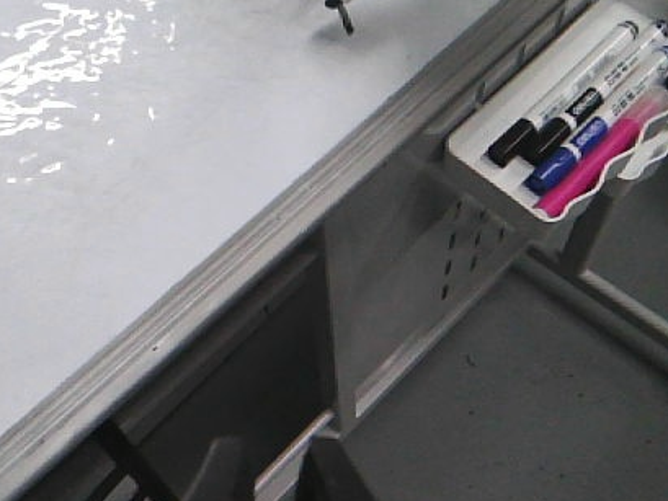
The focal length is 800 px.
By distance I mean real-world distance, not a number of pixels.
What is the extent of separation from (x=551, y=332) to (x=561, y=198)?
0.73 m

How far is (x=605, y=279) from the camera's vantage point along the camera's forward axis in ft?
3.94

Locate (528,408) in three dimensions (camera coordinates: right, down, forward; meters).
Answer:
(0.265, 0.218, 1.128)

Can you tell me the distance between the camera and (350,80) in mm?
325

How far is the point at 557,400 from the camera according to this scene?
3.718 feet

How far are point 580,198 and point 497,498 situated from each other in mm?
684

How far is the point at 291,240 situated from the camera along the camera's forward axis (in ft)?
1.03

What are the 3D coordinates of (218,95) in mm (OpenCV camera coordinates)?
(-43, -57, 295)

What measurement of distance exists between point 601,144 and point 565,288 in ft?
2.41

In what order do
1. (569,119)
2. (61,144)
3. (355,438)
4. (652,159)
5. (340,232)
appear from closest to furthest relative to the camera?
1. (61,144)
2. (340,232)
3. (569,119)
4. (652,159)
5. (355,438)

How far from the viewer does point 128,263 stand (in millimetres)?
284

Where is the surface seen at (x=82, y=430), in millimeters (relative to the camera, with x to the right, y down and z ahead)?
(-88, 63, 276)

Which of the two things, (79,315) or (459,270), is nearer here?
(79,315)

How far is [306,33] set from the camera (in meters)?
0.31

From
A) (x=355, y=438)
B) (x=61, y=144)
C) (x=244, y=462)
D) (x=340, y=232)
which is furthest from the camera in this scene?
(x=355, y=438)

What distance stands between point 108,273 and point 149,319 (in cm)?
2.3

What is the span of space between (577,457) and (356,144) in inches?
34.66

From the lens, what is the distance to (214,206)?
0.982 feet

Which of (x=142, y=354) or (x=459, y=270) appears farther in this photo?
(x=459, y=270)

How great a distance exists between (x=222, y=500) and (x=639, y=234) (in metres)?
1.24

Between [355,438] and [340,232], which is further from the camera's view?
[355,438]

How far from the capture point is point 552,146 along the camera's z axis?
514 millimetres

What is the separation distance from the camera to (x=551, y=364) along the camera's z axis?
116.1 centimetres
